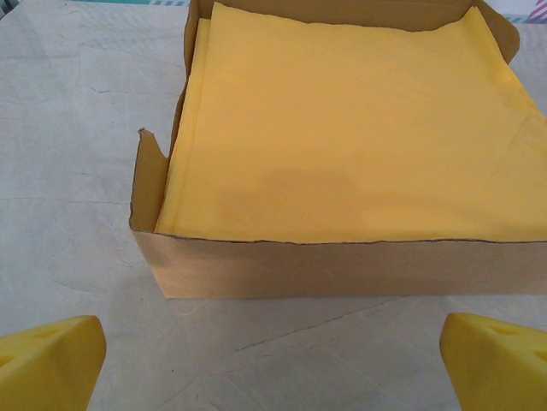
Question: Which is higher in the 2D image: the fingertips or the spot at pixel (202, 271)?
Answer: The spot at pixel (202, 271)

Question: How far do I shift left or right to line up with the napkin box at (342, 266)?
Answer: 2.8 cm to the right

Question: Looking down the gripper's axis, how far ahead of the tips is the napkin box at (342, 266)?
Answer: Approx. 3.8 cm

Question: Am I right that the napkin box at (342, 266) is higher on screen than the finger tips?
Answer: Yes

